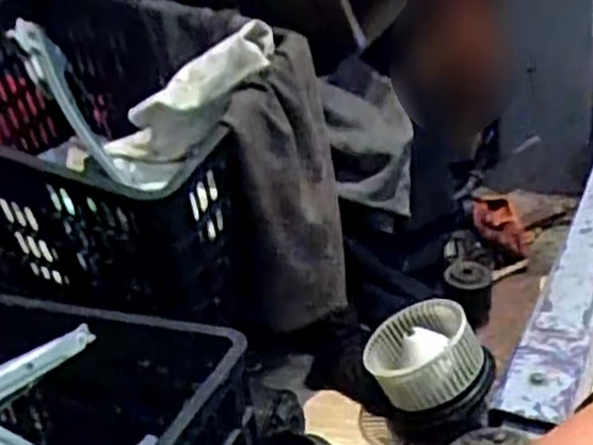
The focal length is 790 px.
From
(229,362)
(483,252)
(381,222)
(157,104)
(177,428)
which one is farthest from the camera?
(483,252)

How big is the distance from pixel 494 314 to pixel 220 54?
0.614 m

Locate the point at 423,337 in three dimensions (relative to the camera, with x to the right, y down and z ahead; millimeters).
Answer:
(169, 153, 1039)

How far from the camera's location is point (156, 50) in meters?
1.101

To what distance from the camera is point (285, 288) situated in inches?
40.69

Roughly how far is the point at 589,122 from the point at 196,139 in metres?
1.253

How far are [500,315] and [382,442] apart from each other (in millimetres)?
326

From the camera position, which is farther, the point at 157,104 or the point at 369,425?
the point at 369,425

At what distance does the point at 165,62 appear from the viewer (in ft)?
3.636

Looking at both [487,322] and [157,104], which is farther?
[487,322]

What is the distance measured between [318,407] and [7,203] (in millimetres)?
484

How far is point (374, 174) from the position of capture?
3.769 ft

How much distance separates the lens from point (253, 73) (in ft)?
2.979

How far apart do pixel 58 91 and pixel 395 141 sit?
482mm

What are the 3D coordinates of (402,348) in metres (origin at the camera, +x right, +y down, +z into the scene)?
(0.142, 0.168, 1.046)

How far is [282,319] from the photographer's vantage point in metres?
1.054

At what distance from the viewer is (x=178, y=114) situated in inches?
36.99

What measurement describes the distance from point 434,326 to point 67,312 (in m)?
0.463

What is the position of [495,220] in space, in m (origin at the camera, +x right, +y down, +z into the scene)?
(0.359, -0.004, 1.404)

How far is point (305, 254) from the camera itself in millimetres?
1026

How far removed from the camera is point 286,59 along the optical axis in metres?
0.951

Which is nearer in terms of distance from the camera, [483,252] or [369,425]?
[369,425]

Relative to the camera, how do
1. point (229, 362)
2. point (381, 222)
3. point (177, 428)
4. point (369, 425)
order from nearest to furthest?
point (177, 428) → point (229, 362) → point (369, 425) → point (381, 222)
